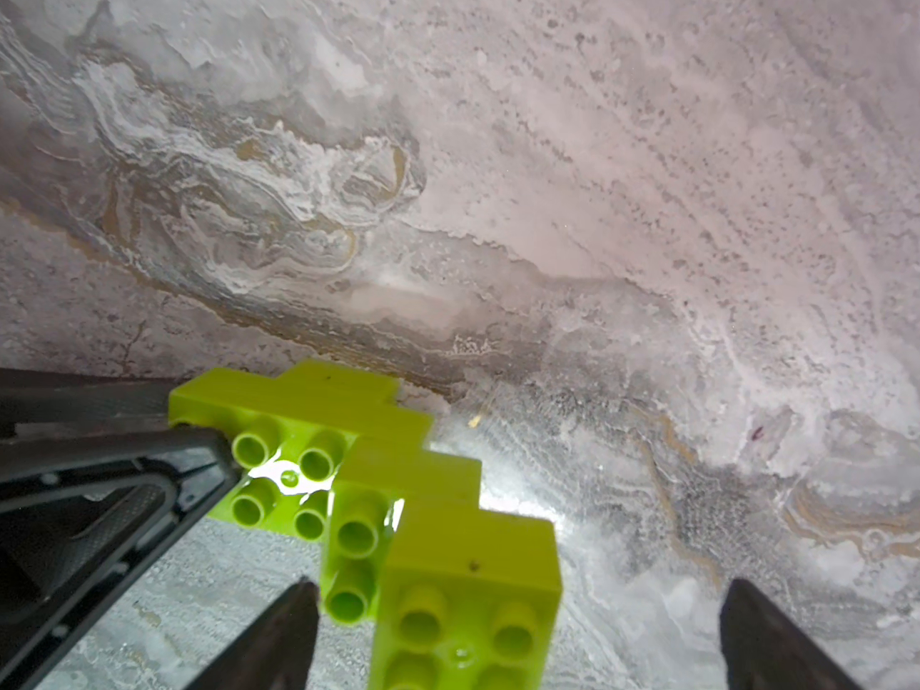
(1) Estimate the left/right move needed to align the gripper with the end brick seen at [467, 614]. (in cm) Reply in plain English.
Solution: That's 0.8 centimeters left.
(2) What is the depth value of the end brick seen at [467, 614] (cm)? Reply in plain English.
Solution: I'd say 8.3 centimeters.
